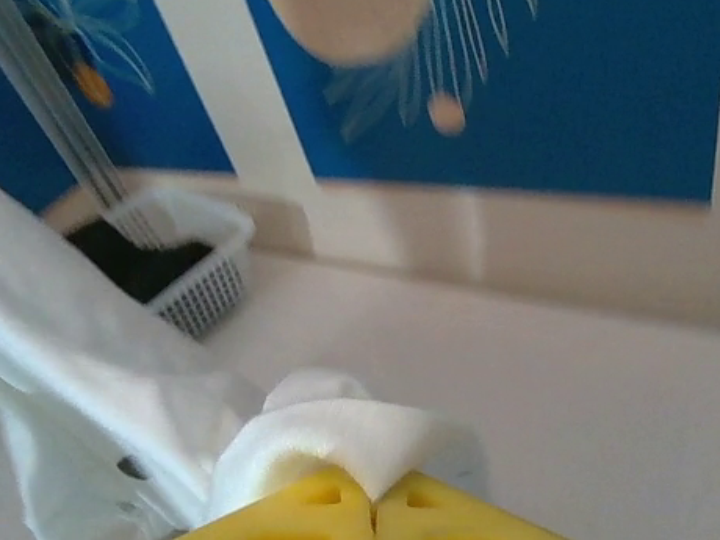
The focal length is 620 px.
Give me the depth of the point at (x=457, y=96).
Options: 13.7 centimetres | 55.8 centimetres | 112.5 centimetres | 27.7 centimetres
55.8 centimetres
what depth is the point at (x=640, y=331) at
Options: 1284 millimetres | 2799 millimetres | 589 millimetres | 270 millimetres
589 millimetres
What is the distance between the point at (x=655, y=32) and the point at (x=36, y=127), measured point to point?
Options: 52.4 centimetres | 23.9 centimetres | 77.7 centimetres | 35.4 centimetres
77.7 centimetres
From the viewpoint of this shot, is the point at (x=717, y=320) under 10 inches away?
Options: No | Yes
No
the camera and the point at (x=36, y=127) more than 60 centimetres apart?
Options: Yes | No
Yes
